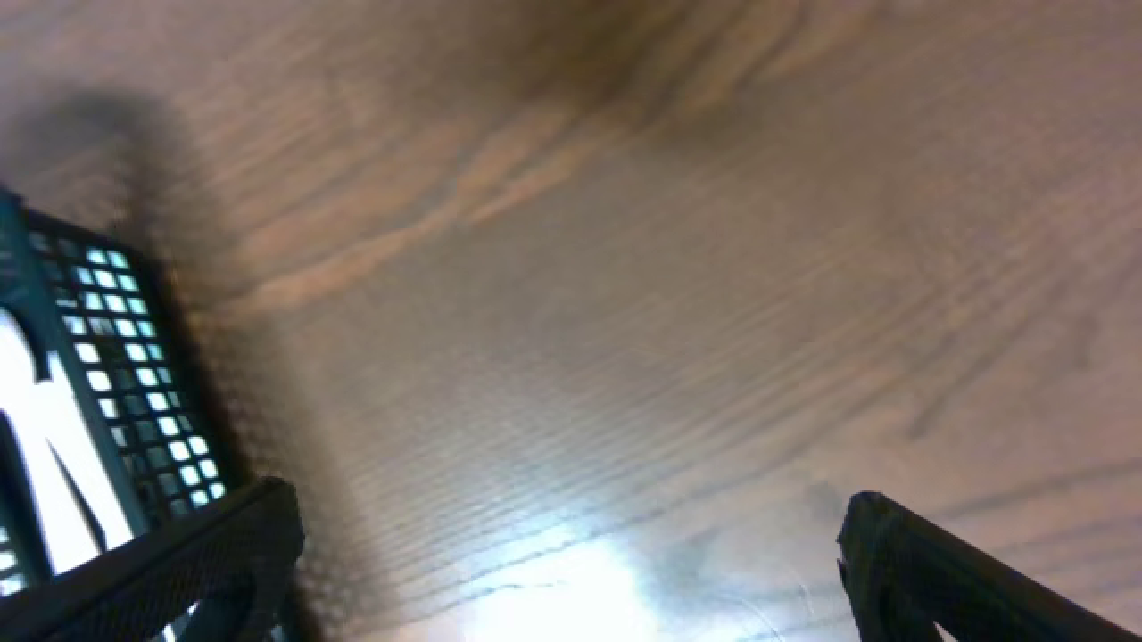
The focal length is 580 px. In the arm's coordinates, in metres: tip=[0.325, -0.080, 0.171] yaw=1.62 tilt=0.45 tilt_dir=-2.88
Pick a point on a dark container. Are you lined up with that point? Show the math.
Dark container: pixel (107, 357)
Spot straight below the gripper: (605, 395)
Gap right in the picture ≈ -0.206 m
Gap up in the picture ≈ 0.018 m
Picture right, in the arm's axes = (cos(yaw), sin(yaw)) = (cos(1.62), sin(1.62)) = (-0.049, 0.999)
Picture up, in the arm's axes = (-sin(yaw), cos(yaw)) = (-0.999, -0.049)
Move = gap right × picture right + gap up × picture up = -0.206 × (-0.049, 0.999) + 0.018 × (-0.999, -0.049) = (-0.008, -0.207) m
New position = tip + move = (0.325, -0.080) + (-0.008, -0.207) = (0.317, -0.287) m
Length of the move = √((-0.008)² + (-0.207)²) = 0.207 m
Lined up (within 0.02 m)? 0.207 ≥ 0.02, so no
